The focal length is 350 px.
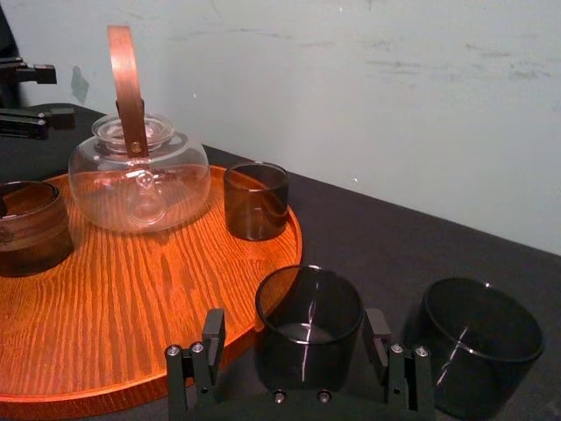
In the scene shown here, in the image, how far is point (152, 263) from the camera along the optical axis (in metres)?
0.314

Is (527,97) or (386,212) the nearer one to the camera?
(527,97)

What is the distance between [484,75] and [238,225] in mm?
286

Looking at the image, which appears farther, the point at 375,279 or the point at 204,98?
the point at 204,98

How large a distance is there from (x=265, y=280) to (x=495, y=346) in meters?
0.161

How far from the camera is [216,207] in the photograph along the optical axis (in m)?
0.401

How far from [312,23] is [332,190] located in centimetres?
20.6

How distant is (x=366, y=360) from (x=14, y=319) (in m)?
0.258

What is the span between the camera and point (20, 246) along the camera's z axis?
0.896 ft

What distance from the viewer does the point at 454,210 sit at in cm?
40.8

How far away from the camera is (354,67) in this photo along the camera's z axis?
40.6 cm

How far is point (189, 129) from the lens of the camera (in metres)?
0.604

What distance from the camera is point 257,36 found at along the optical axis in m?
0.460

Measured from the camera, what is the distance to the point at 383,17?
14.51 inches

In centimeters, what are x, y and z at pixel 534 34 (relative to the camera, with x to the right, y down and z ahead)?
(22.7, -16.3, 30.9)

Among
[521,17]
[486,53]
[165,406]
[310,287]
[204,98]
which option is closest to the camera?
[165,406]

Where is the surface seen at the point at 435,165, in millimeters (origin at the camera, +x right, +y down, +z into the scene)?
(178, -59, 400)
